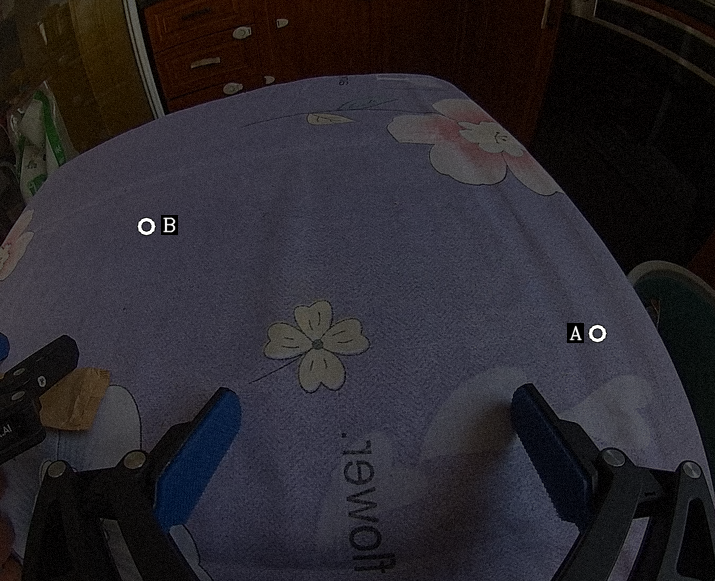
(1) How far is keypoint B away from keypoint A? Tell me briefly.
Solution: Just about 10.7 inches.
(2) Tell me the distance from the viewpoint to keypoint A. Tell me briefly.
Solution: Around 4.9 inches.
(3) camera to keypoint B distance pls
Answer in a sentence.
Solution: I'd say 7.3 inches.
